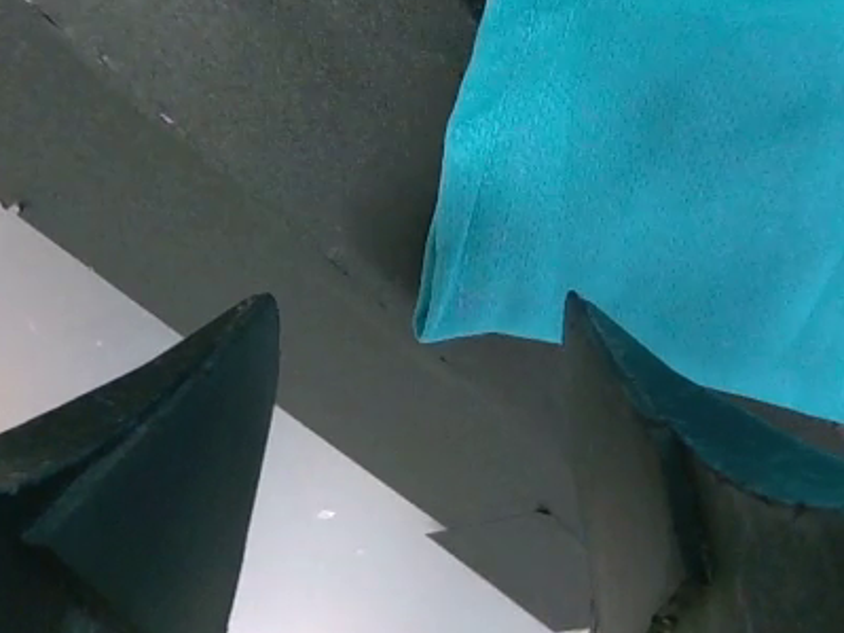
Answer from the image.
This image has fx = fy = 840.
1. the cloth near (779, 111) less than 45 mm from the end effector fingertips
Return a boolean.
false
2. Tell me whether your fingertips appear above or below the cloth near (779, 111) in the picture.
below
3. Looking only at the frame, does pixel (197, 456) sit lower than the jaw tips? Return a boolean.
true
